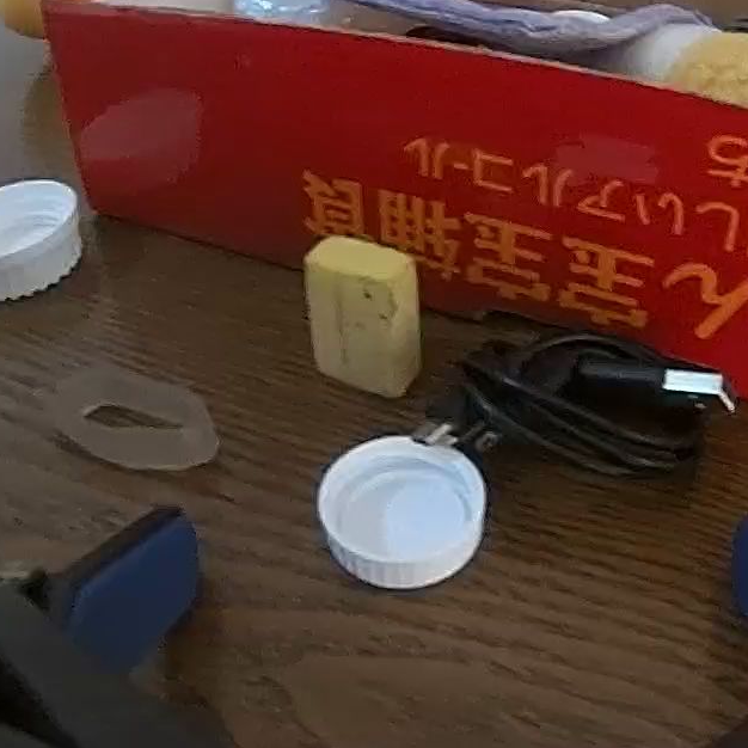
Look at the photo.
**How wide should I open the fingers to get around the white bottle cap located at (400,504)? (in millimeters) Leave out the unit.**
30

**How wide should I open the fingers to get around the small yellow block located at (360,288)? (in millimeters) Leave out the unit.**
24

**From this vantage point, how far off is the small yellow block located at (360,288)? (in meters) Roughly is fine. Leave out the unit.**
0.18

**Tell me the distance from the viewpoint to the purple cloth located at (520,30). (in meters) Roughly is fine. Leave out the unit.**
0.20

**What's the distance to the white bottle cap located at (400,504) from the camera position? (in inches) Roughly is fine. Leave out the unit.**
6

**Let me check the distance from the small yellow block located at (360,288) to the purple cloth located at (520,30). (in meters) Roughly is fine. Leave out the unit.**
0.07

